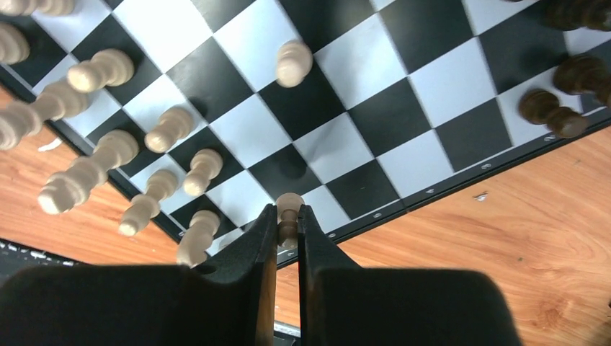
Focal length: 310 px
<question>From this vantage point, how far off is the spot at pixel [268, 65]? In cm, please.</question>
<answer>14.4 cm.</answer>
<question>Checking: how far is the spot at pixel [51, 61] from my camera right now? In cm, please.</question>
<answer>14.7 cm.</answer>
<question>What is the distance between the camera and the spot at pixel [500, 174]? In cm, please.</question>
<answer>18.7 cm.</answer>
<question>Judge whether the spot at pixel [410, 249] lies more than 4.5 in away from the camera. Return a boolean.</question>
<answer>True</answer>
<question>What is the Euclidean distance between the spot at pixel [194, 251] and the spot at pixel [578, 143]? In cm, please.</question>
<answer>22.2 cm.</answer>
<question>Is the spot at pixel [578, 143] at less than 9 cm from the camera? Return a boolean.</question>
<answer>False</answer>
